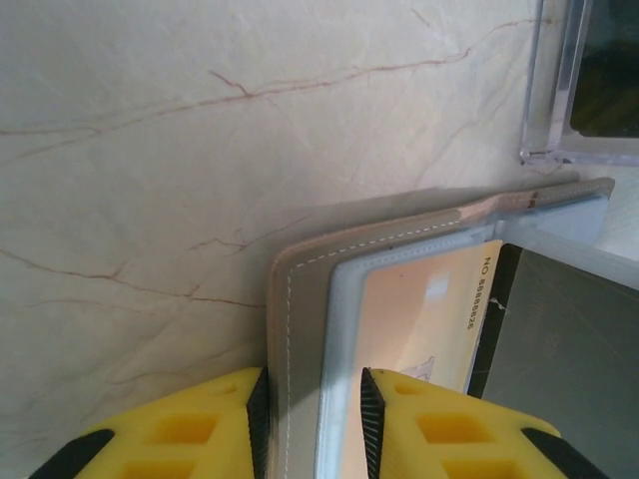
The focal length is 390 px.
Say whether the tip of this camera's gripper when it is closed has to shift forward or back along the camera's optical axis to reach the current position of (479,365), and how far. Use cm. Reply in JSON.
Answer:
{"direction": "forward", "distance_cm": 3.9}

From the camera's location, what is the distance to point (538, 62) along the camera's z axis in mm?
114

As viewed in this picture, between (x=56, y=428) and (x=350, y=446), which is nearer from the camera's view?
(x=56, y=428)

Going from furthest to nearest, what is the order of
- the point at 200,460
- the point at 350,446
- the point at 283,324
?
the point at 350,446 > the point at 283,324 > the point at 200,460

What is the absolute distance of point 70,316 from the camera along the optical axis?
66mm

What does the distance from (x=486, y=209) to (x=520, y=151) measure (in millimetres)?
26

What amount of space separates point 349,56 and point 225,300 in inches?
2.21

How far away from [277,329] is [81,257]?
3.9 cm

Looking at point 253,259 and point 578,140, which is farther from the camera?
point 578,140

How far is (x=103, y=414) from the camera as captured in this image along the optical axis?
0.247ft

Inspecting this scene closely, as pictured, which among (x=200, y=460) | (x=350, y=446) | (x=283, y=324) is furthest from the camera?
(x=350, y=446)

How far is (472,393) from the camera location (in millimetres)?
138

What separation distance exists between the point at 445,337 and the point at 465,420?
0.160 ft

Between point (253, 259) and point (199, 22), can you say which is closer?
point (199, 22)

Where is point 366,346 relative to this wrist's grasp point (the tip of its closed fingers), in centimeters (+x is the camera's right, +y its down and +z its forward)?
(1.2, -0.9, 0.3)

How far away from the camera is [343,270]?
84 millimetres

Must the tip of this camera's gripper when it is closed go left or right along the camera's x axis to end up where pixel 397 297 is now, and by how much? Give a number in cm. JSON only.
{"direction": "right", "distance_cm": 2.0}

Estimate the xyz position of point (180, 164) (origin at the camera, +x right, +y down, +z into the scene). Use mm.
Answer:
(-23, -13, 67)

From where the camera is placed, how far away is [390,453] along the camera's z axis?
64mm

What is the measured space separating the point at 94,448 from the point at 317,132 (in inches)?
2.62

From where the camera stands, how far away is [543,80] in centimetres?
11.9

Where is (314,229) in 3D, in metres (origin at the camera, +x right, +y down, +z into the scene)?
(0.000, -0.003, 0.089)

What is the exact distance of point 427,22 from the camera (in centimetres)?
8.7

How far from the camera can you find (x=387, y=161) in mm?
94

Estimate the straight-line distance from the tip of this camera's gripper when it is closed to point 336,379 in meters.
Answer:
0.005

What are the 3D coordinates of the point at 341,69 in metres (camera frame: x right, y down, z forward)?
(0.006, -0.035, 0.079)

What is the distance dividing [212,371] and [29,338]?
3.6 centimetres
